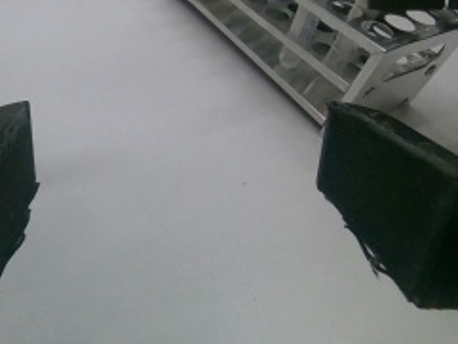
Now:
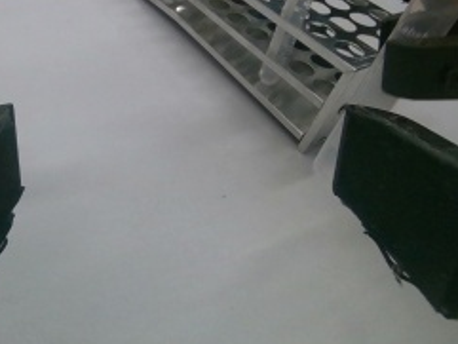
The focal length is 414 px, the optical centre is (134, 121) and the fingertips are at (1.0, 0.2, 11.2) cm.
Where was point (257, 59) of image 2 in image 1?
[277, 41]
